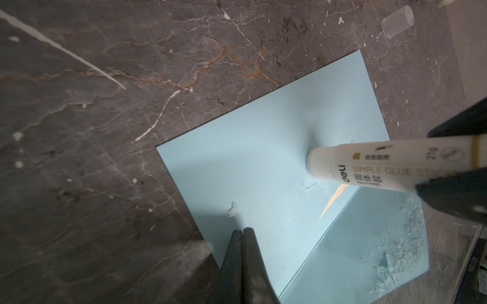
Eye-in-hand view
Question: To blur out the letter at column 332, row 201 for privacy, which half of the image should I blur, right or left?
Answer: right

Question: Is the letter at column 332, row 201 in the direction the gripper goes when it moves right in the camera image?
Answer: yes

Question: Using column numbers that increase to the right, is the column of the small white crumb at column 231, row 210 the bigger number compared with the smooth white cylindrical glue stick at column 369, row 168?
Answer: no

Question: From the camera's view, does putting your hand on the left side of the small white crumb at column 231, row 210 and pushing move the small white crumb at column 231, row 210 toward the smooth white cylindrical glue stick at column 369, row 168?
Answer: yes

Question: If depth is the z coordinate along the optical axis, pointing away from the lens, is the depth of the letter at column 332, row 201 higher than that of the smooth white cylindrical glue stick at column 369, row 168?
Answer: yes

Question: If the camera focused exactly on the letter at column 332, row 201, would the smooth white cylindrical glue stick at column 369, row 168 be blurred because it lies behind the focus or in front of the focus?
Answer: in front of the focus

